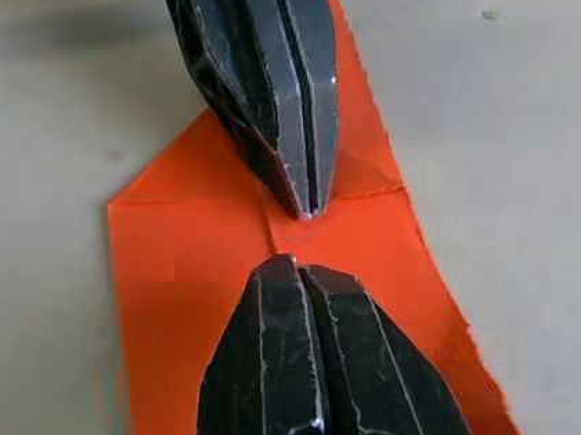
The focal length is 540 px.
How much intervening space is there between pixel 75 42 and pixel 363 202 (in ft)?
0.292

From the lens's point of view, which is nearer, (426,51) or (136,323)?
(136,323)

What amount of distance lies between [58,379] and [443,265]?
0.088 metres

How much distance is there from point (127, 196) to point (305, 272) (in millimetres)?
59

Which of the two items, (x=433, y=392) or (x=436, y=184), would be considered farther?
(x=436, y=184)

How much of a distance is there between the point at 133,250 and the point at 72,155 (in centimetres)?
3.1

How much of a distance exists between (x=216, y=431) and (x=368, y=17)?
142mm

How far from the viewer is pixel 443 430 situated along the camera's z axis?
0.062 meters

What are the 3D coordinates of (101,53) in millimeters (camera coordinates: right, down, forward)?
(-52, -45, 144)

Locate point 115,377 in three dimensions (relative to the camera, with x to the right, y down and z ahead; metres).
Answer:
(-0.036, 0.033, 0.108)

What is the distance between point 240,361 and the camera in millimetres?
68

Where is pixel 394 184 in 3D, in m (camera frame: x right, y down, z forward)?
(0.026, -0.008, 0.139)

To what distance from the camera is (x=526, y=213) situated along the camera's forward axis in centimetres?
14.3

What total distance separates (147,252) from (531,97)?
0.409ft

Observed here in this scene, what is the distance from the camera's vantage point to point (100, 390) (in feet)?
0.349

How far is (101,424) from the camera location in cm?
10.4

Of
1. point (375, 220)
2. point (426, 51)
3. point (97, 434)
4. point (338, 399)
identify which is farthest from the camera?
point (426, 51)

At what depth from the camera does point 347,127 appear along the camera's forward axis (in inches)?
5.74

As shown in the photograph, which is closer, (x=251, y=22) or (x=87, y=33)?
(x=251, y=22)

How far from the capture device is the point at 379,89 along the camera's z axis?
0.505ft

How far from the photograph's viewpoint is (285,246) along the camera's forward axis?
12.7 centimetres

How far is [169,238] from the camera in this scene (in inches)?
4.87

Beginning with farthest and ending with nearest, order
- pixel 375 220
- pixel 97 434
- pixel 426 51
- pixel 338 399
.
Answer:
pixel 426 51
pixel 375 220
pixel 97 434
pixel 338 399
